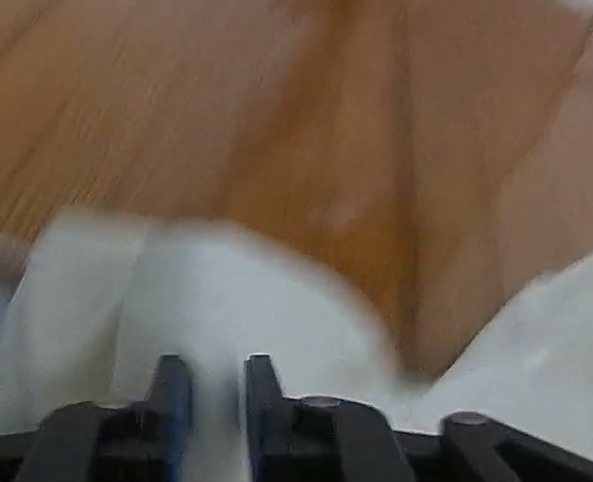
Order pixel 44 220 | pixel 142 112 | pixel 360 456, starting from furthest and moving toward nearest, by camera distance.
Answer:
1. pixel 142 112
2. pixel 44 220
3. pixel 360 456

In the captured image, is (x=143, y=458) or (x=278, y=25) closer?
(x=143, y=458)

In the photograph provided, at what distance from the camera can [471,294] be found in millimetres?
473

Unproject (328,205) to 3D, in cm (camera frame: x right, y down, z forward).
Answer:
(2.3, -2.5, 48.6)

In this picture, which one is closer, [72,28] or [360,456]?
[360,456]

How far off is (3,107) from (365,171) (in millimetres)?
280

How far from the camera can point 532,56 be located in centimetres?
86.7

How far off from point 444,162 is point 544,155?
15.1cm

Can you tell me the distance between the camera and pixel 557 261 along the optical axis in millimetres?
542

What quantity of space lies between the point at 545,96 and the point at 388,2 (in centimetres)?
22.9

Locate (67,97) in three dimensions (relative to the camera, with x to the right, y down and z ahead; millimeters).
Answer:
(-167, -106, 470)

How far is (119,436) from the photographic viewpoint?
0.095m

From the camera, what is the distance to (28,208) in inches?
15.16

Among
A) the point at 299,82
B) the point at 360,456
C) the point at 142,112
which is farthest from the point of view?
the point at 299,82

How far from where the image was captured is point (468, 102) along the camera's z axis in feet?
2.270

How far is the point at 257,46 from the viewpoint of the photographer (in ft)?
2.021

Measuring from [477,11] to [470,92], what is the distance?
0.929 ft

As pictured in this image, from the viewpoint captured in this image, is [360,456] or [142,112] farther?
[142,112]

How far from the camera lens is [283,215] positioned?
46.2 centimetres

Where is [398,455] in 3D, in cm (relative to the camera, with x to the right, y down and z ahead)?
(1.4, 2.8, 8.6)

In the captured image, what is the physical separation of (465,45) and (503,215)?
0.332 m

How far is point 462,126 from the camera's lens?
2.116 ft

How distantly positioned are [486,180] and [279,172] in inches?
8.11
